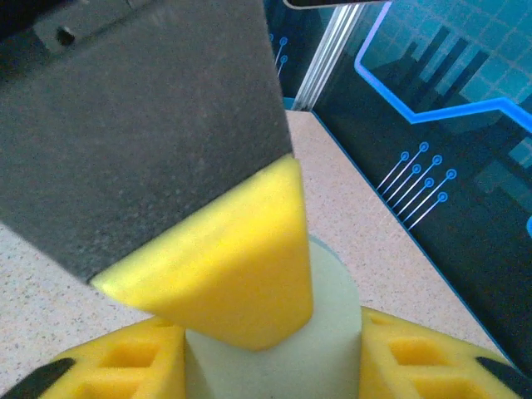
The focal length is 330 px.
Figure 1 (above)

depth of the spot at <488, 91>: 0.511 m
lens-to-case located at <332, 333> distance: 0.076 m
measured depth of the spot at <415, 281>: 0.533 m
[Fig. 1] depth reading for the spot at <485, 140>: 0.520 m
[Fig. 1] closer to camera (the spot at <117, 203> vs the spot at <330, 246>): the spot at <117, 203>
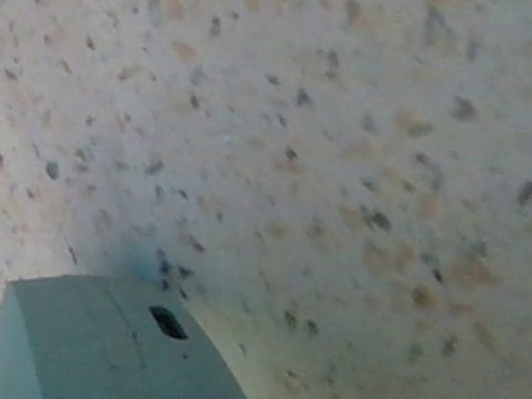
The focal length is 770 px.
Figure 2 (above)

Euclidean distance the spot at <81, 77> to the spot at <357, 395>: 0.061 m
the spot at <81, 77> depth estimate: 0.115 m
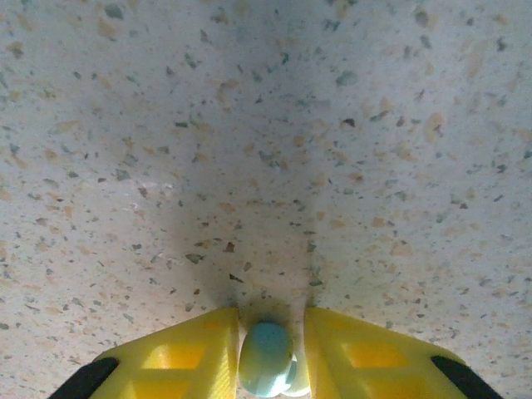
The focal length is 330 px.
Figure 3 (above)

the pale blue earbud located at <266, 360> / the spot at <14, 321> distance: 0.078 m
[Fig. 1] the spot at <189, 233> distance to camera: 0.049 m
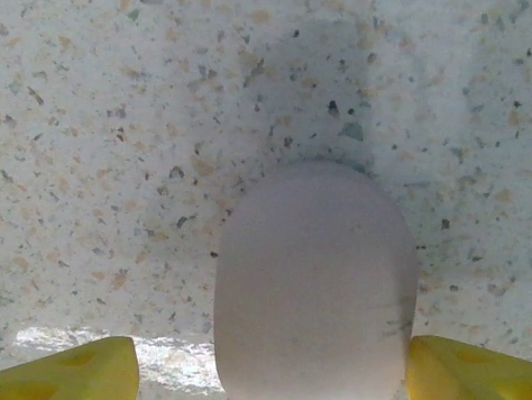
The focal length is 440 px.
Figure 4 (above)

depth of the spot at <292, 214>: 0.089 m
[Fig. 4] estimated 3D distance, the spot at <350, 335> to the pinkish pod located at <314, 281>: 0.013 m
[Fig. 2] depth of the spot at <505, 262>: 0.083 m
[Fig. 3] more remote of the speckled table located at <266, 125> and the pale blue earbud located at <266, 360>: the pale blue earbud
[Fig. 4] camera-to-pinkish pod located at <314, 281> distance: 0.086 m
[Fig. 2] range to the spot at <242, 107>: 0.098 m
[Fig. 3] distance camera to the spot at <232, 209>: 0.074 m
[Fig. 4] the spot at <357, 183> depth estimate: 0.093 m
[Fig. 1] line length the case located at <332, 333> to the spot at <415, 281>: 0.521 m
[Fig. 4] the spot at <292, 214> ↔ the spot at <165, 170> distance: 0.037 m
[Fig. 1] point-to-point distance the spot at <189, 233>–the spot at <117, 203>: 0.011 m
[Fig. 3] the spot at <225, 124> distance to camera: 0.065 m
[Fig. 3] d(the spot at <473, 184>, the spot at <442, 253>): 0.019 m
